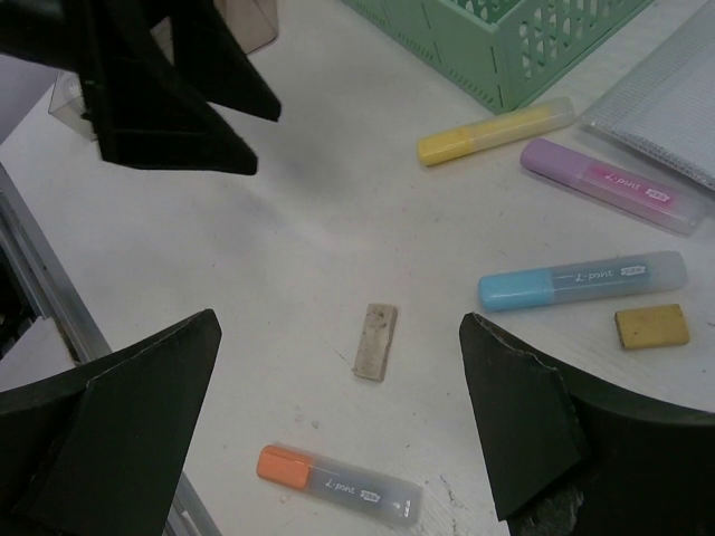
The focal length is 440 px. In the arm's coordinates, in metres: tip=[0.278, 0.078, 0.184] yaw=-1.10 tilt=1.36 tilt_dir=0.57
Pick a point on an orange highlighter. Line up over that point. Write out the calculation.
Orange highlighter: at (391, 499)
Spot straight below the gripper: (445, 402)
Error right in the image ≈ -0.037 m
Error up in the image ≈ -0.059 m
Image right, in the arm's axes = (cos(yaw), sin(yaw)) = (cos(-1.10), sin(-1.10)) = (0.454, -0.891)
Image up, in the arm's axes = (-sin(yaw), cos(yaw)) = (0.891, 0.454)
Move = error right × image right + error up × image up = -0.037 × (0.454, -0.891) + (-0.059) × (0.891, 0.454) = (-0.069, 0.006) m
Target = tip + move = (0.278, 0.078) + (-0.069, 0.006) = (0.209, 0.084) m
Distance to move = √((-0.069)² + 0.006²) = 0.069 m
Lined up before the move (within 0.02 m)? 0.069 ≥ 0.02, so no
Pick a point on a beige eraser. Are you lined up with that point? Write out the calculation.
Beige eraser: at (381, 318)
Spot straight below the gripper: (445, 402)
Error right in the image ≈ -0.039 m
Error up in the image ≈ 0.059 m
Image right, in the arm's axes = (cos(yaw), sin(yaw)) = (cos(-1.10), sin(-1.10)) = (0.454, -0.891)
Image up, in the arm's axes = (-sin(yaw), cos(yaw)) = (0.891, 0.454)
Move = error right × image right + error up × image up = -0.039 × (0.454, -0.891) + 0.059 × (0.891, 0.454) = (0.035, 0.062) m
Target = tip + move = (0.278, 0.078) + (0.035, 0.062) = (0.313, 0.140) m
Distance to move = √(0.035² + 0.062²) = 0.071 m
Lined up (within 0.02 m)? 0.071 ≥ 0.02, so no
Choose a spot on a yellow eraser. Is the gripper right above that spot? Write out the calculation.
Yellow eraser: at (659, 326)
Spot straight below the gripper: (445, 402)
Error right in the image ≈ 0.129 m
Error up in the image ≈ 0.032 m
Image right, in the arm's axes = (cos(yaw), sin(yaw)) = (cos(-1.10), sin(-1.10)) = (0.454, -0.891)
Image up, in the arm's axes = (-sin(yaw), cos(yaw)) = (0.891, 0.454)
Move = error right × image right + error up × image up = 0.129 × (0.454, -0.891) + 0.032 × (0.891, 0.454) = (0.087, -0.100) m
Target = tip + move = (0.278, 0.078) + (0.087, -0.100) = (0.365, -0.022) m
Distance to move = √(0.087² + (-0.100)²) = 0.133 m
Lined up (within 0.02 m)? 0.133 ≥ 0.02, so no
